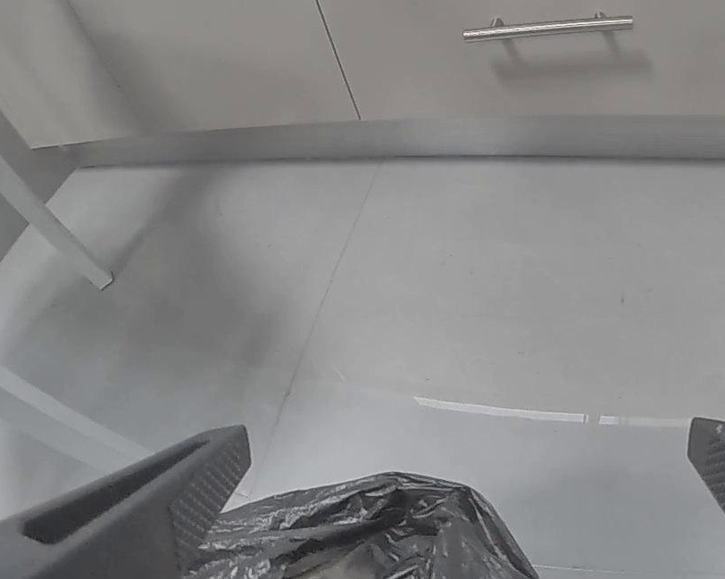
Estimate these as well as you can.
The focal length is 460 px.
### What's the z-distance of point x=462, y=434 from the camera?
approximately 40.5 cm

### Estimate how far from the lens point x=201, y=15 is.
approximately 47.8 cm

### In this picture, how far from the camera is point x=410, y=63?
approximately 44.7 cm

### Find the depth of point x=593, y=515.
approximately 32.7 cm

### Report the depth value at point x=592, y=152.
approximately 52.1 cm

